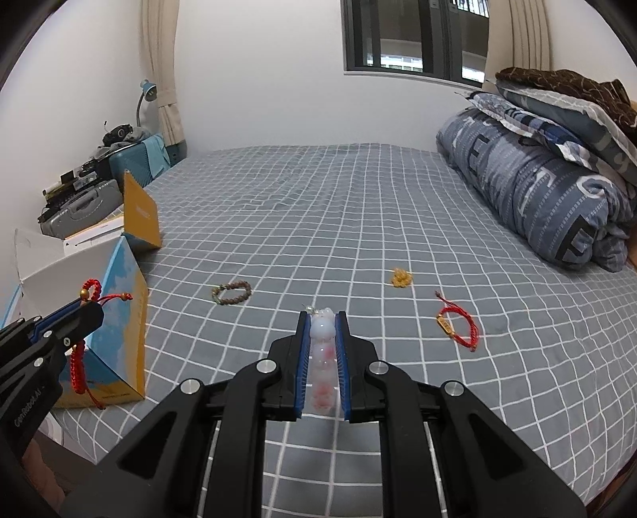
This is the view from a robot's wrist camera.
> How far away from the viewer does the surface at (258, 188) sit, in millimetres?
811
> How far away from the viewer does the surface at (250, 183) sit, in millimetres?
863
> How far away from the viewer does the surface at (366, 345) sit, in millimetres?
94
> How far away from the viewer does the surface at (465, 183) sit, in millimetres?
810
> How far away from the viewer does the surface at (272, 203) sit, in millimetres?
695
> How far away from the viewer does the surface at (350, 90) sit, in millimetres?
948
